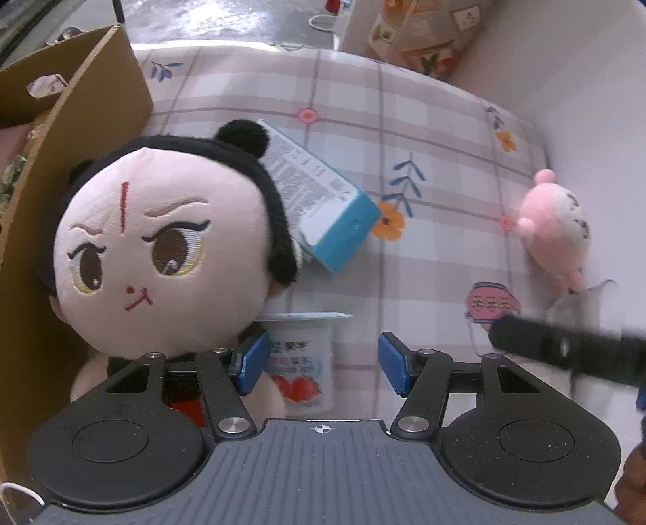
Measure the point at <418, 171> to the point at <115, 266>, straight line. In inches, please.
My estimate is 10.0 inches.
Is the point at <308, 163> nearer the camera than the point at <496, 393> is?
No.
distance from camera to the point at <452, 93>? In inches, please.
11.8 inches or so.
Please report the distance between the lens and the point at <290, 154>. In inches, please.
8.8 inches, roughly.
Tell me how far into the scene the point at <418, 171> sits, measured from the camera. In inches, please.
About 10.4 inches from the camera.
